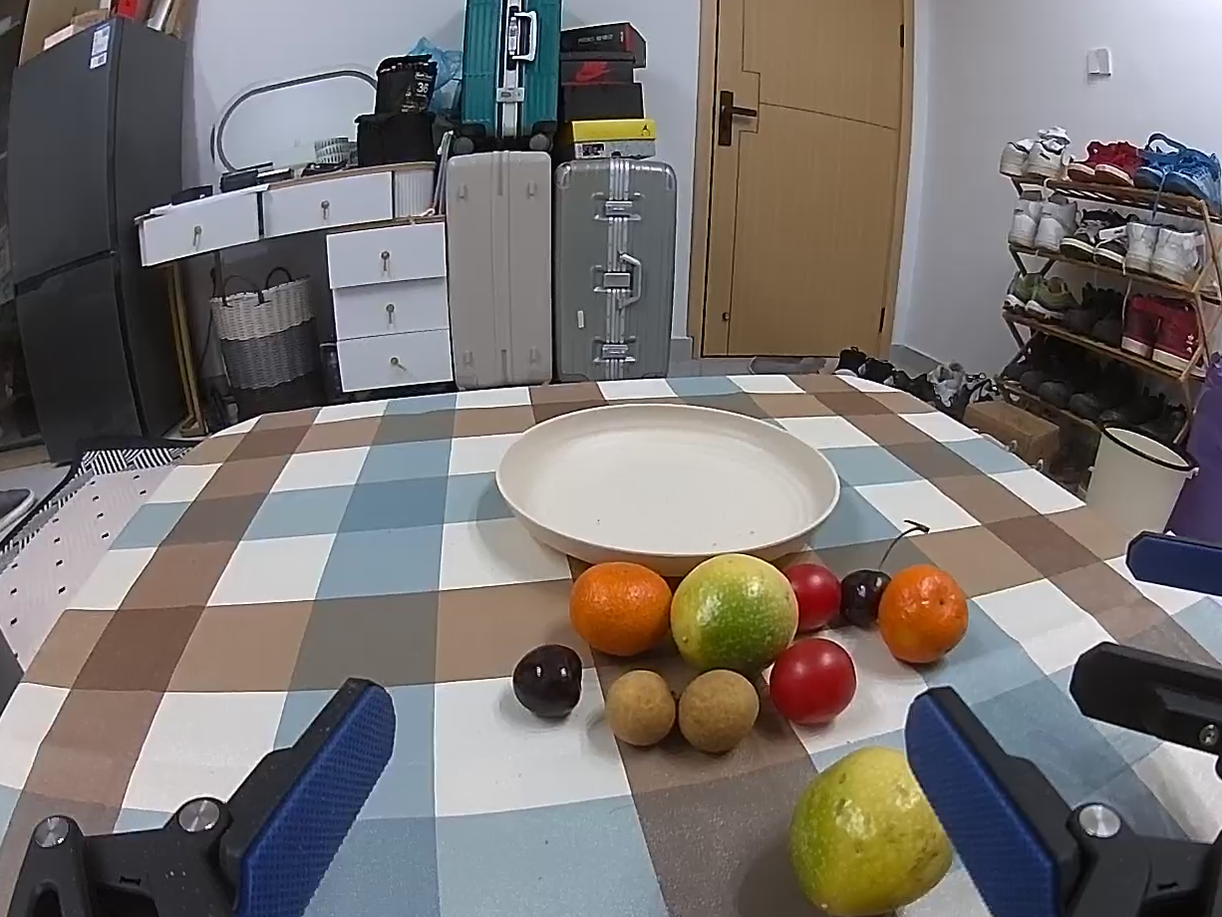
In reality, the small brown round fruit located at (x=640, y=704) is 0.028 metres wide.
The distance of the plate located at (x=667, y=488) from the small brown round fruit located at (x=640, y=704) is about 0.230 metres.
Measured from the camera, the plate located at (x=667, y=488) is 0.443 metres away.
